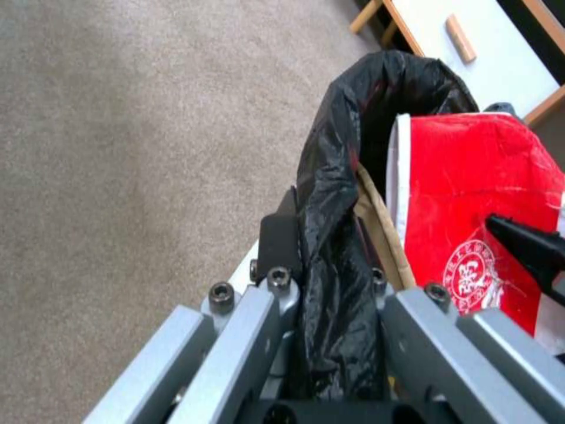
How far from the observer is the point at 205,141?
536 mm

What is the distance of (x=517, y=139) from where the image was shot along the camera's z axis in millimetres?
163

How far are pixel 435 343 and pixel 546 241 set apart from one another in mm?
143

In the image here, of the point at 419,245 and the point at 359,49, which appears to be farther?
the point at 359,49

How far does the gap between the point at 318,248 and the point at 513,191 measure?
0.144 meters

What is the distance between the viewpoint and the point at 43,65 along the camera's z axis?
17.13 inches

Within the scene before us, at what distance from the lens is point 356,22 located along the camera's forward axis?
1.062m

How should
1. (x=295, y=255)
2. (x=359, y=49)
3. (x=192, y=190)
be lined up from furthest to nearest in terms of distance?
(x=359, y=49) > (x=192, y=190) > (x=295, y=255)

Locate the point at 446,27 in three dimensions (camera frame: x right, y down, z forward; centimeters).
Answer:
(47.3, -40.1, 82.3)

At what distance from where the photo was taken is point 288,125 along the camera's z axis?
67.4cm

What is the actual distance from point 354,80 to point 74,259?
1.262 ft

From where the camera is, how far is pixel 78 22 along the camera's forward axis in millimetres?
495

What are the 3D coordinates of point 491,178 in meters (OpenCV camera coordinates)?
(0.124, -0.015, 0.169)

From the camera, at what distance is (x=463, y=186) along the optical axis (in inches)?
6.74

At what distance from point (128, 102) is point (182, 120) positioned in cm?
9.1

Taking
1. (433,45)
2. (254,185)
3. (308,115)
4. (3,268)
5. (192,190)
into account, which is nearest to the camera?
(3,268)

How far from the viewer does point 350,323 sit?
8.2 cm

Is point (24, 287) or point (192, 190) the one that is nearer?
point (24, 287)

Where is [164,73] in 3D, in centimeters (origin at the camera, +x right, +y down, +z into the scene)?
(-22.7, -20.0, 54.7)

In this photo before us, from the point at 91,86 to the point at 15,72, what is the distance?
0.300 ft

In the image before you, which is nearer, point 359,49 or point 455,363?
point 455,363

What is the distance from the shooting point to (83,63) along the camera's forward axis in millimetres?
470

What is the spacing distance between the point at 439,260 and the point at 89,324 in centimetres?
37.6
